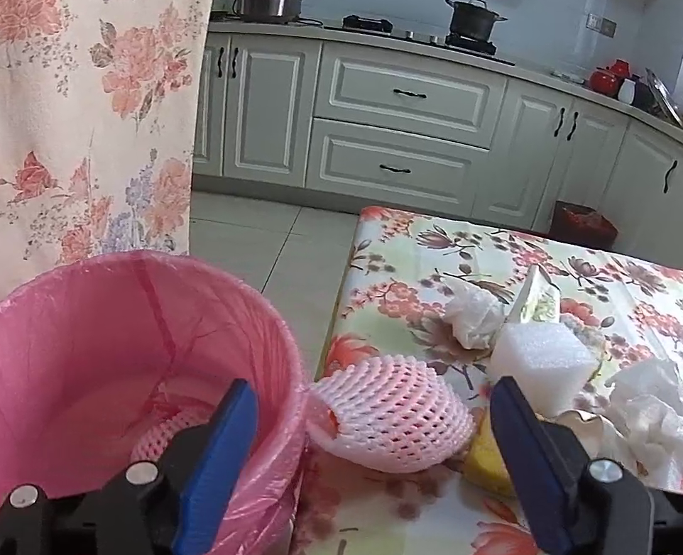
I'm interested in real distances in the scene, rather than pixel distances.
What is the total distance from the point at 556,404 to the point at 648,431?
0.086 m

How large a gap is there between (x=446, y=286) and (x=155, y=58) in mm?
455

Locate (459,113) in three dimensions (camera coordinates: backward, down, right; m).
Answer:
(-1.614, -0.653, 0.463)

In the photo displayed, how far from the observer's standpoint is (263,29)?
4.964 feet

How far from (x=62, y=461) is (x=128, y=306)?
0.146m

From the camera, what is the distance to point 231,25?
150.7 cm

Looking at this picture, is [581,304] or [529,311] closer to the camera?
[529,311]

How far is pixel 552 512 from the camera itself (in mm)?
68

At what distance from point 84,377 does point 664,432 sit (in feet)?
1.516

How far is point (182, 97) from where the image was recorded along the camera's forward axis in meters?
0.573

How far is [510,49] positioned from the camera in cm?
185.7

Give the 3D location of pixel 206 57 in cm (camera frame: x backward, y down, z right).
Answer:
(-159.0, -90.5, -57.2)

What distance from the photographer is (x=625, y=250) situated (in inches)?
58.79

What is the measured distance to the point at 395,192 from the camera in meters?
1.829

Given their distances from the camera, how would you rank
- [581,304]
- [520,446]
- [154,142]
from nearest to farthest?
[520,446]
[581,304]
[154,142]

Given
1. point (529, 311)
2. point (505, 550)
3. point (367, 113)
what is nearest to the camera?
point (505, 550)

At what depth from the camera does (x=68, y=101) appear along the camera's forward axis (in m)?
0.327

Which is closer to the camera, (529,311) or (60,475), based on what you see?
(60,475)

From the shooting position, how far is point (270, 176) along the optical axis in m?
1.865

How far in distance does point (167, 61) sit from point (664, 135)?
163.2 cm

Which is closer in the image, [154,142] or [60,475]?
[60,475]

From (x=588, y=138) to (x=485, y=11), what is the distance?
2.314 ft

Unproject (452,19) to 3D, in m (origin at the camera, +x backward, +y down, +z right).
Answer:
(-1.649, -1.142, 0.471)
